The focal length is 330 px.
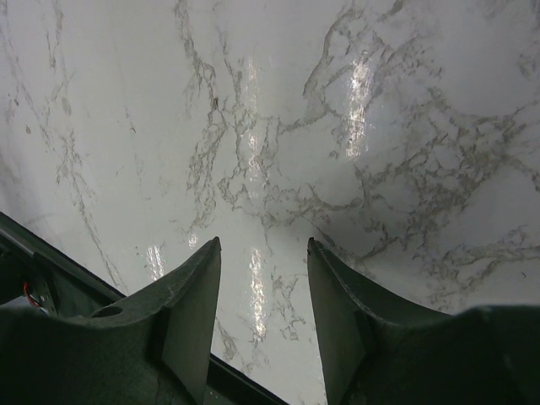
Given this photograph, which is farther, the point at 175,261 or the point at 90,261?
the point at 90,261

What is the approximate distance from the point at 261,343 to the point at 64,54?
23.2cm

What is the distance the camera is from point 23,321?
0.035 metres

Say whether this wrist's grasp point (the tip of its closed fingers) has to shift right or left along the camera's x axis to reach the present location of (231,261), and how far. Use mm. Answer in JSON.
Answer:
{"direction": "left", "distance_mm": 20}

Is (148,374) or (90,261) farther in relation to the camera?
(90,261)

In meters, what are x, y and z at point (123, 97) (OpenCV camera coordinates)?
(-0.088, -0.064, 0.199)

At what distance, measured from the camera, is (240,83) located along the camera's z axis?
145mm

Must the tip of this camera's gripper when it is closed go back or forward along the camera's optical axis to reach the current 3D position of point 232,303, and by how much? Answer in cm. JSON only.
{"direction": "forward", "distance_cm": 5.8}

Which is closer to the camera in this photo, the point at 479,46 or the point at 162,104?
the point at 479,46

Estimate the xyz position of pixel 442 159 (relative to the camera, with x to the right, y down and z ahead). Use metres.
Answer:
(0.057, -0.015, 0.108)

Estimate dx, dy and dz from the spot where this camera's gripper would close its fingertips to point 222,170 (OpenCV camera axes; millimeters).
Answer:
(-22, -38, 22)

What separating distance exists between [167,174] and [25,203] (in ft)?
0.960

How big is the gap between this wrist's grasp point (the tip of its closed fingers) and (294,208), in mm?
23

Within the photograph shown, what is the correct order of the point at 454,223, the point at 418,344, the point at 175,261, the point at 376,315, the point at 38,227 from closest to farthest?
the point at 418,344 → the point at 376,315 → the point at 454,223 → the point at 175,261 → the point at 38,227

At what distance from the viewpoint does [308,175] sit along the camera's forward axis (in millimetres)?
141

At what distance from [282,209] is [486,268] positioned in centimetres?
8.4

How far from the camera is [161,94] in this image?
17.8 cm

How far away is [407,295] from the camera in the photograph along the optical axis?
5.24 inches

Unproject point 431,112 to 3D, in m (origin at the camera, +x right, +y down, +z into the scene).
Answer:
(0.052, -0.029, 0.105)

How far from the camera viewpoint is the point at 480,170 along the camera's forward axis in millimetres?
103

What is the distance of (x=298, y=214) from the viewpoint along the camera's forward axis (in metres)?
0.152

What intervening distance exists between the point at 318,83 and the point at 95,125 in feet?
0.574

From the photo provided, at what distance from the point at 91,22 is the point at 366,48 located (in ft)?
0.554

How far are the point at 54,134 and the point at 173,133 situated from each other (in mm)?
156

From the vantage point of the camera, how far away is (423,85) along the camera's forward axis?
104 millimetres

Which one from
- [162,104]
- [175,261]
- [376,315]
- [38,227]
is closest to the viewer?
[376,315]

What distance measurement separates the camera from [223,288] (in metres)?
0.208
